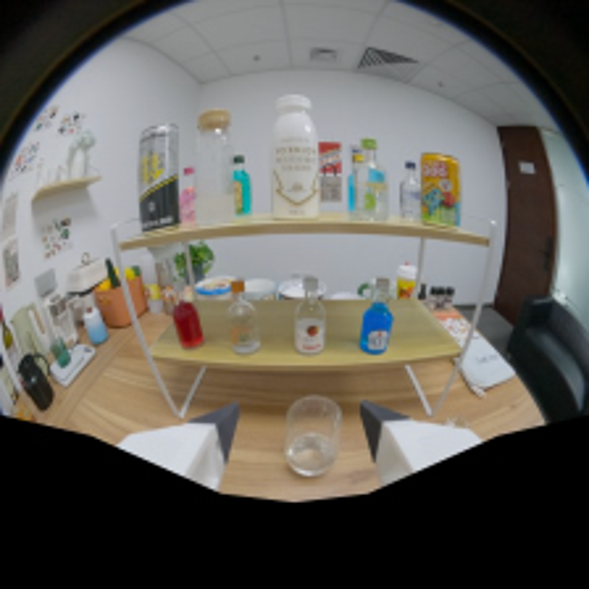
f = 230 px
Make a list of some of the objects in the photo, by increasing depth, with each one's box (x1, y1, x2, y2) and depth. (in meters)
black beverage can: [139, 124, 179, 231], 0.187 m
yellow beverage can: [421, 153, 460, 226], 0.193 m
white bottle: [271, 95, 321, 218], 0.205 m
clear drinking glass: [284, 394, 342, 476], 0.209 m
glass jar with lid: [195, 108, 234, 226], 0.211 m
clear glass bottle: [352, 139, 389, 221], 0.216 m
blue liquid bottle: [360, 279, 394, 355], 0.270 m
clear glass bottle: [294, 276, 326, 355], 0.273 m
clear glass bottle: [229, 279, 260, 355], 0.276 m
red liquid bottle: [174, 289, 205, 347], 0.291 m
clear glass bottle: [400, 160, 421, 221], 0.292 m
clear glass bottle: [179, 166, 197, 226], 0.317 m
clear glass bottle: [234, 155, 252, 216], 0.321 m
two-tier shelf rack: [110, 213, 497, 418], 0.322 m

